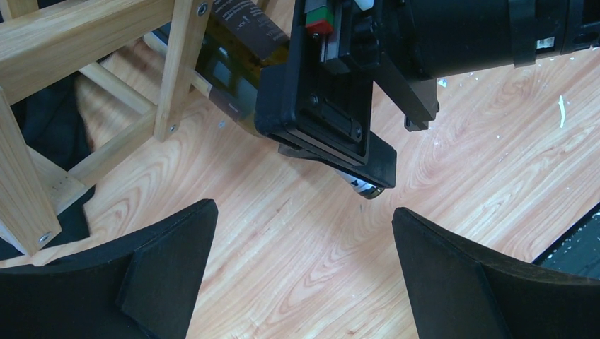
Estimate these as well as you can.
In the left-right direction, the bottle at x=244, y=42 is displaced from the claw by 4.0 cm left.
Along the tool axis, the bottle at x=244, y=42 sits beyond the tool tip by 10.6 cm.
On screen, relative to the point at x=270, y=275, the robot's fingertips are higher.
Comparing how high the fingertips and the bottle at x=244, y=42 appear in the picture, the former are lower.
